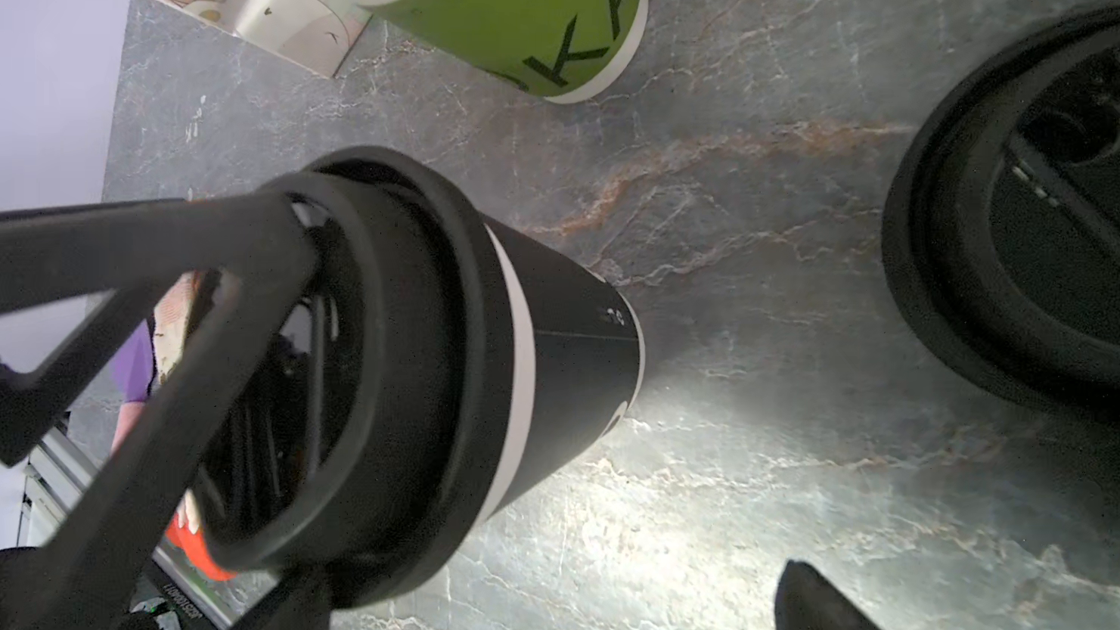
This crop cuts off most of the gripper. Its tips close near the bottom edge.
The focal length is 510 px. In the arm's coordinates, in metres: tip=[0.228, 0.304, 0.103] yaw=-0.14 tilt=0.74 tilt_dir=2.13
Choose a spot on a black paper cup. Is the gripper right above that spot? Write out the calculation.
Black paper cup: pixel (525, 350)
Where the gripper would land: (691, 483)
Error right in the picture ≈ -0.002 m
Error up in the picture ≈ 0.043 m
Picture right, in the arm's axes = (cos(yaw), sin(yaw)) = (cos(-0.14), sin(-0.14)) = (0.990, -0.140)
Picture up, in the arm's axes = (-sin(yaw), cos(yaw)) = (0.140, 0.990)
Move = error right × picture right + error up × picture up = -0.002 × (0.990, -0.140) + 0.043 × (0.140, 0.990) = (0.004, 0.043) m
Goal = tip + move = (0.228, 0.304) + (0.004, 0.043) = (0.232, 0.347) m
Length of the move = √(0.004² + 0.043²) = 0.043 m
Lined up (within 0.02 m)? 0.043 ≥ 0.02, so no
